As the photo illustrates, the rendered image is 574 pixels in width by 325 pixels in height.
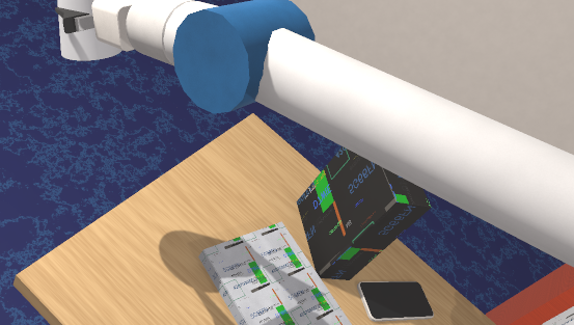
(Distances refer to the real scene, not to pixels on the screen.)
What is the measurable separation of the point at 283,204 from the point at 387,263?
0.218 m

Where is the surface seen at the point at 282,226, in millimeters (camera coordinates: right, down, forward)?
(-8, 107, 922)

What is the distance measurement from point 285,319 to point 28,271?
0.362 metres

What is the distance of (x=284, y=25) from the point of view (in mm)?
430

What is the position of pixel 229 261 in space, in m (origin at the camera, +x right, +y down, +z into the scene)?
(-0.086, 0.147, 0.823)

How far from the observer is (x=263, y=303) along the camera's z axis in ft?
2.639

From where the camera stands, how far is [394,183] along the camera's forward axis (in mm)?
804

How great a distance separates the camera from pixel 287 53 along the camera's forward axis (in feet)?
1.324

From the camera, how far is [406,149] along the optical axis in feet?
1.210

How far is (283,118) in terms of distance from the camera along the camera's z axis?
9.119 feet

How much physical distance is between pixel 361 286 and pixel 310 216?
14.2 centimetres

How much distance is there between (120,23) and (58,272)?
0.370m

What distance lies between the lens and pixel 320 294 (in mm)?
868

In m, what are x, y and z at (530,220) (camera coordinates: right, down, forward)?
(0.144, 0.034, 0.343)

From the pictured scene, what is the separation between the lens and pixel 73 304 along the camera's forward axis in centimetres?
68.5

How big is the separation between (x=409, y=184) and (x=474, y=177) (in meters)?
0.473

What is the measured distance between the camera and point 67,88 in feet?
7.235
